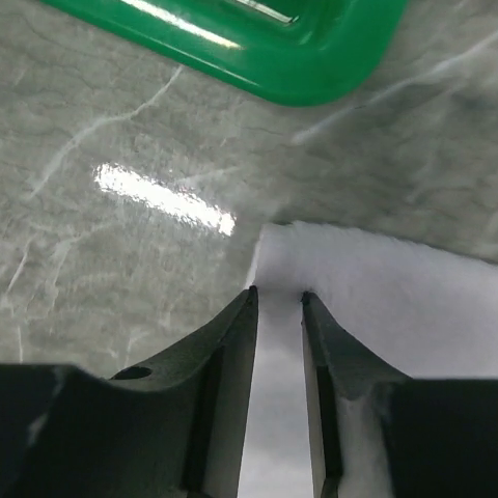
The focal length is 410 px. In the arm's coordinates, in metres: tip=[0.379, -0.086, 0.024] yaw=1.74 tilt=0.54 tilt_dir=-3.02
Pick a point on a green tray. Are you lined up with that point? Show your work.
Green tray: at (293, 52)
Spot straight below the gripper: (279, 287)
Offset right in the picture ≈ 0.004 m
Offset up in the picture ≈ 0.077 m
Picture right, in the arm's axes = (cos(yaw), sin(yaw)) = (cos(1.74), sin(1.74)) = (-0.168, 0.986)
Picture up, in the arm's axes = (-sin(yaw), cos(yaw)) = (-0.986, -0.168)
Move = offset right × picture right + offset up × picture up = 0.004 × (-0.168, 0.986) + 0.077 × (-0.986, -0.168) = (-0.077, -0.009) m
Goal = tip + move = (0.379, -0.086) + (-0.077, -0.009) = (0.302, -0.095) m
Length of the move = √((-0.077)² + (-0.009)²) = 0.078 m
Lined up (within 0.02 m)? 0.078 ≥ 0.02, so no
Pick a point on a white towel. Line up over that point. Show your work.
White towel: at (440, 313)
Spot straight below the gripper: (279, 287)
Offset right in the picture ≈ 0.064 m
Offset up in the picture ≈ -0.011 m
Picture right, in the arm's axes = (cos(yaw), sin(yaw)) = (cos(1.74), sin(1.74)) = (-0.168, 0.986)
Picture up, in the arm's axes = (-sin(yaw), cos(yaw)) = (-0.986, -0.168)
Move = offset right × picture right + offset up × picture up = 0.064 × (-0.168, 0.986) + (-0.011) × (-0.986, -0.168) = (0.000, 0.065) m
Goal = tip + move = (0.379, -0.086) + (0.000, 0.065) = (0.379, -0.021) m
Length of the move = √(0.000² + 0.065²) = 0.065 m
Lined up to begin with (within 0.02 m)? 0.065 ≥ 0.02, so no
